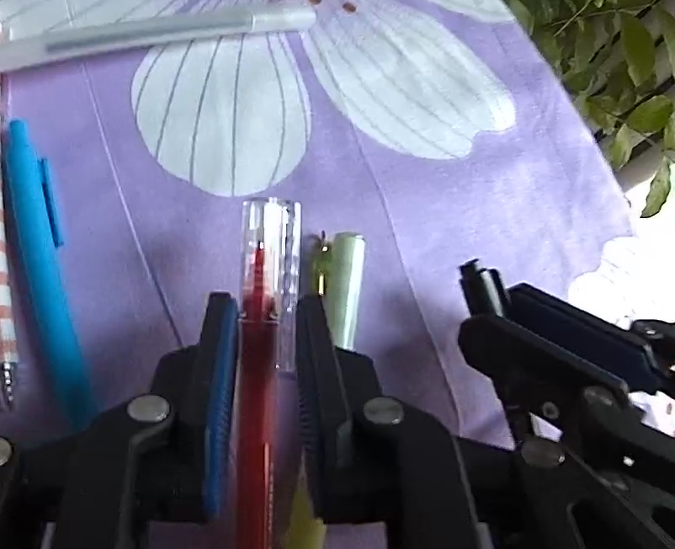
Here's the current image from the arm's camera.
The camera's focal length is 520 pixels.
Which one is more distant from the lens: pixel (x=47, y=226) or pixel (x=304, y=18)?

pixel (x=304, y=18)

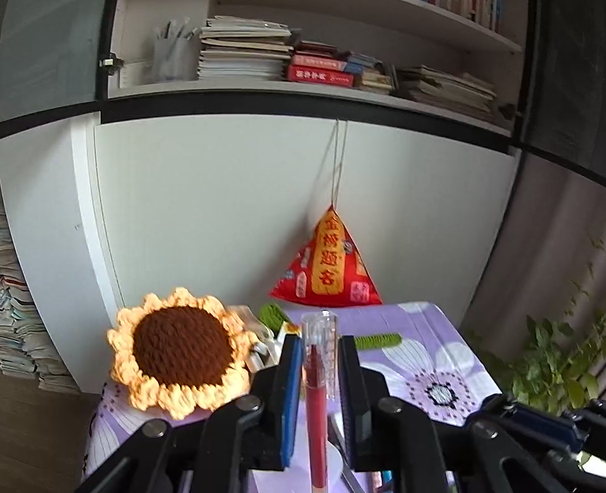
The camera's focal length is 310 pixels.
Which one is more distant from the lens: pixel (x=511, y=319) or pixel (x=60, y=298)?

pixel (x=511, y=319)

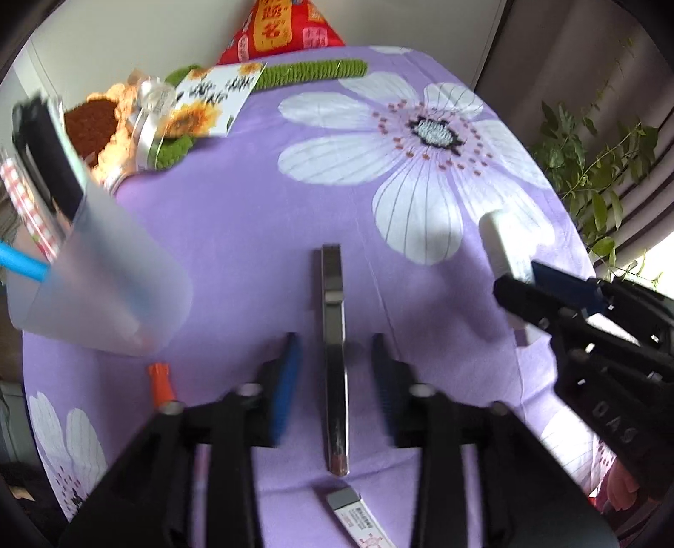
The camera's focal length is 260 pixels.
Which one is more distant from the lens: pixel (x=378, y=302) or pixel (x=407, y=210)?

pixel (x=407, y=210)

